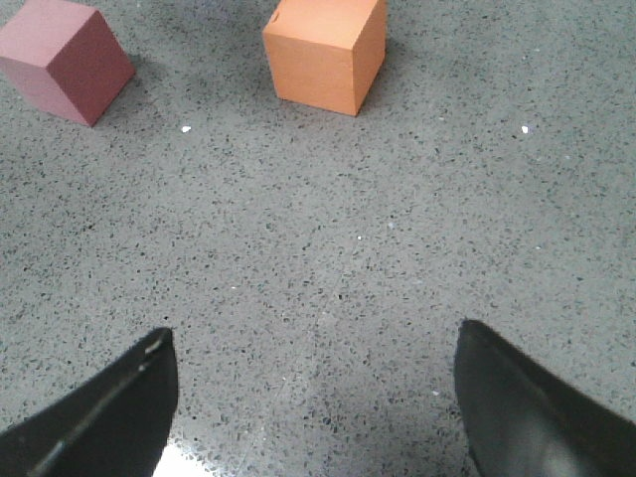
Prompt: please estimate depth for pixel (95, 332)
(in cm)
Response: 29 centimetres.

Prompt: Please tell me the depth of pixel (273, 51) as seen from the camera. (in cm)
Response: 32 centimetres.

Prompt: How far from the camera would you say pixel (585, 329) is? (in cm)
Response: 26 centimetres.

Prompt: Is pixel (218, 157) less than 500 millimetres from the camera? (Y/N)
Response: Y.

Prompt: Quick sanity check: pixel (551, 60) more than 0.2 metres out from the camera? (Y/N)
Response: Y.

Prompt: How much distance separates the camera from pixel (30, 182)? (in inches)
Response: 14 inches.

